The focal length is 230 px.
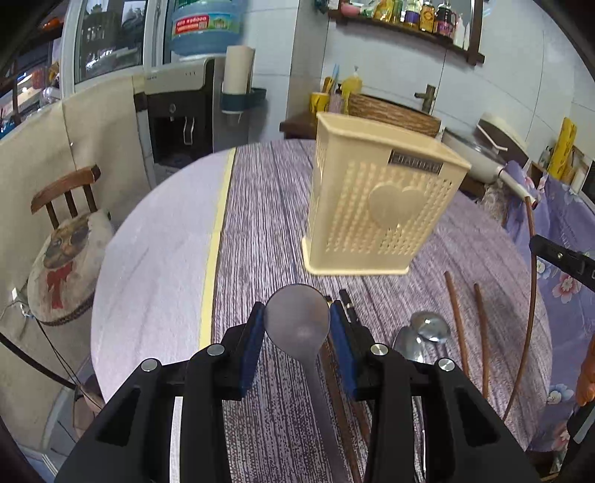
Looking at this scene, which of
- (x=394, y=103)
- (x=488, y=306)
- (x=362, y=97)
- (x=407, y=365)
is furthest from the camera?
(x=394, y=103)

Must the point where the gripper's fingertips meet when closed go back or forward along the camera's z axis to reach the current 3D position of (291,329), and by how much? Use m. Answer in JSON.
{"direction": "back", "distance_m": 0.019}

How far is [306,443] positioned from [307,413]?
27 millimetres

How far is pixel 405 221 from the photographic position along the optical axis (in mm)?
200

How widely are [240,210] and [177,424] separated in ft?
0.894

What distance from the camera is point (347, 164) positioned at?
0.154 meters

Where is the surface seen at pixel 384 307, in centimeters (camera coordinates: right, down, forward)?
(9.1, 6.1, 22.2)

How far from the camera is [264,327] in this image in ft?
0.369

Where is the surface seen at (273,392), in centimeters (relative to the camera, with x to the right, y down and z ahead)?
(-1.9, 11.3, 15.3)

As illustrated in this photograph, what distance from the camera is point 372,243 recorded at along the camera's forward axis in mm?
219

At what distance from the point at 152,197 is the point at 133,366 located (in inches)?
10.78

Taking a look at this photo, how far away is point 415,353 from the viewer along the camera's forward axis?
6.66 inches

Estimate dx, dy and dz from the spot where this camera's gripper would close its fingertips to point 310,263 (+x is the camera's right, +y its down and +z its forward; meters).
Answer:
(0.014, -0.019, 0.113)

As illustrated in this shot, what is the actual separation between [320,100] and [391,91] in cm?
36.7

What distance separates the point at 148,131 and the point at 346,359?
986mm

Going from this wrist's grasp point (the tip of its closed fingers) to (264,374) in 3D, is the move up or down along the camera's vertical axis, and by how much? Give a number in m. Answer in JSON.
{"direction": "down", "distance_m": 0.067}

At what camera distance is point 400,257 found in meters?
0.239

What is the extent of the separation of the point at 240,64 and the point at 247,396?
756 mm

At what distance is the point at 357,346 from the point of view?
0.079 metres

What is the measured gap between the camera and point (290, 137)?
79.6cm

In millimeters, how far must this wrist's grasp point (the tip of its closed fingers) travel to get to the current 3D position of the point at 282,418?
95

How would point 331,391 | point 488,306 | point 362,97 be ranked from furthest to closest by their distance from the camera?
point 362,97 → point 488,306 → point 331,391

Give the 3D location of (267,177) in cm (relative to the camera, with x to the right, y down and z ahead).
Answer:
(-5.3, -12.8, 38.9)

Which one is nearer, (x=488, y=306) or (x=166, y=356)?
(x=166, y=356)

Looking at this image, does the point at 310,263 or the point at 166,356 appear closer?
the point at 166,356

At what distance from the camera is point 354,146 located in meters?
0.144

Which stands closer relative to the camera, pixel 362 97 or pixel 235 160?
pixel 235 160
